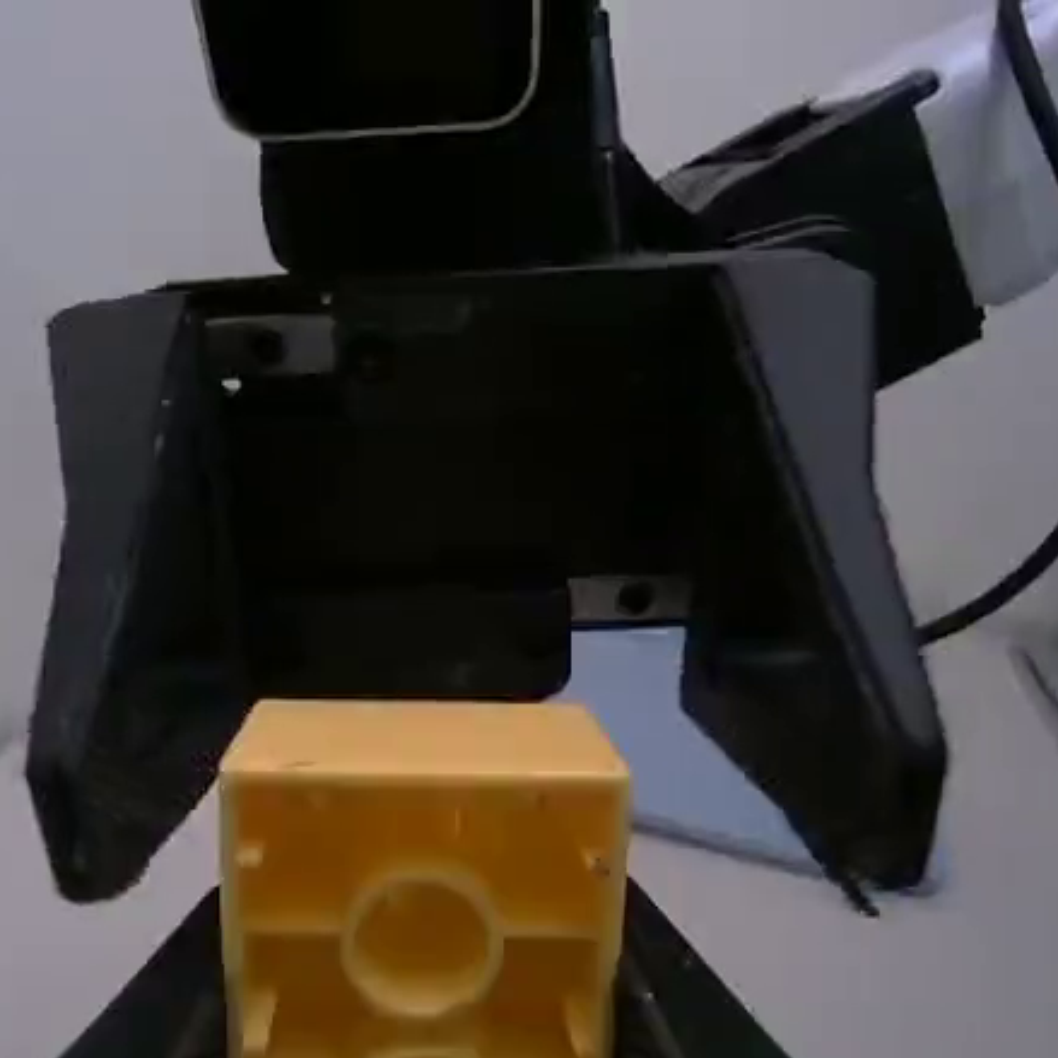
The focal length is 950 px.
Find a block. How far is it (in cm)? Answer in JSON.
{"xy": [425, 929], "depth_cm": 7.6}
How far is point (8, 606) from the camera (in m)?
0.599
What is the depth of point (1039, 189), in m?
0.207
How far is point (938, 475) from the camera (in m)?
0.870
